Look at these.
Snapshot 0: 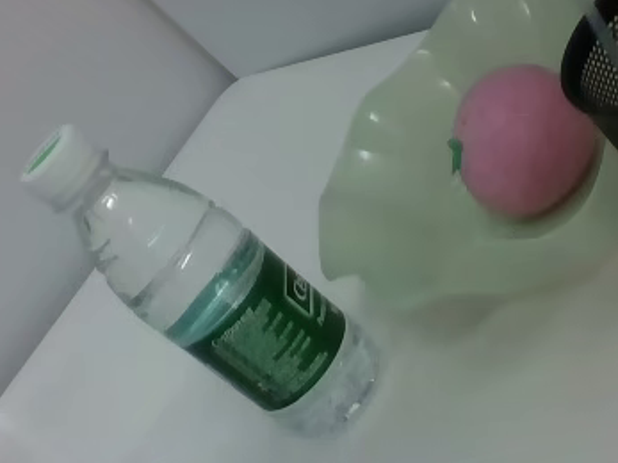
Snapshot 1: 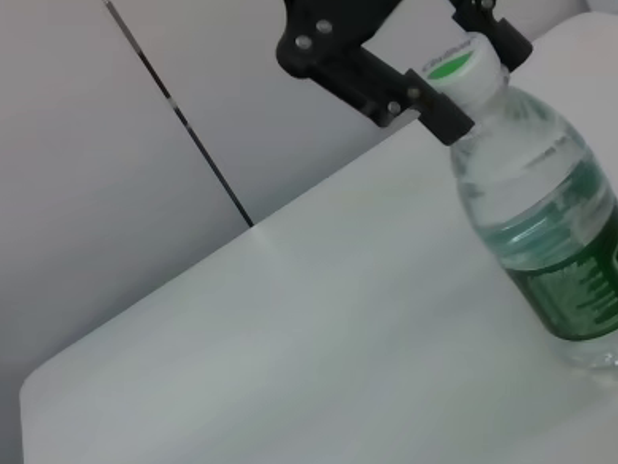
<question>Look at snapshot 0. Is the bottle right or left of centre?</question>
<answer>left</answer>
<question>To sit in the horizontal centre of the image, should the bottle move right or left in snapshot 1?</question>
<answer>left</answer>
